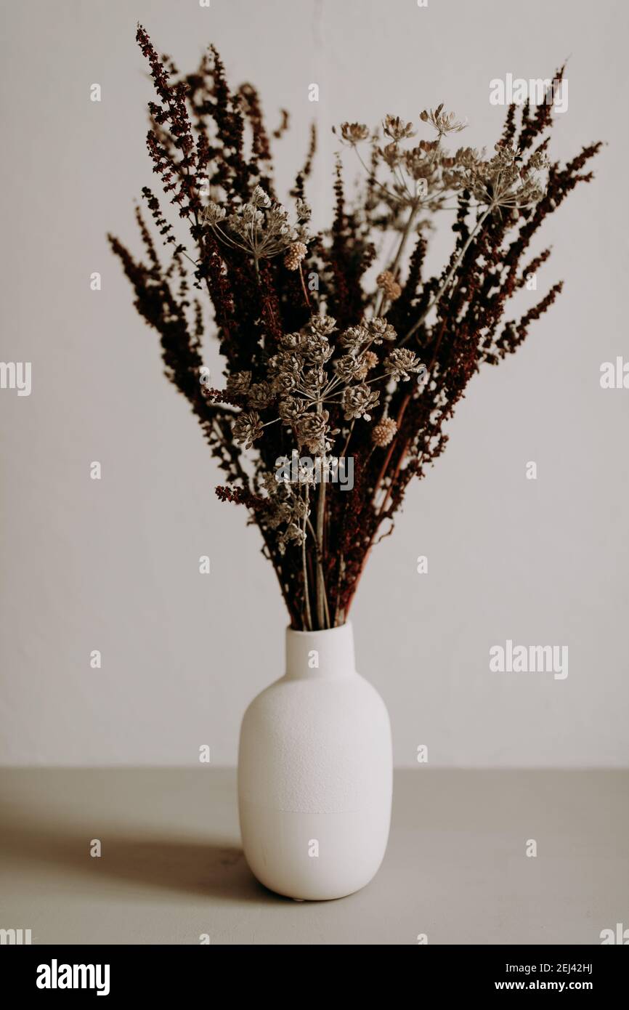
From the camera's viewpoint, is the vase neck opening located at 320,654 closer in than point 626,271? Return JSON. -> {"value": true}
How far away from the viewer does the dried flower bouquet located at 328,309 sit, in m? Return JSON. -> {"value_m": 1.103}
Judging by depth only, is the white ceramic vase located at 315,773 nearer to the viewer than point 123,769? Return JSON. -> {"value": true}
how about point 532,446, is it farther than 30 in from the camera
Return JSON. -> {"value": true}
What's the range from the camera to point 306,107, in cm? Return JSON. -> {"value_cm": 135.8}
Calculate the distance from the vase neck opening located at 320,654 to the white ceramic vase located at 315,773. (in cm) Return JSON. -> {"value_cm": 9.0}
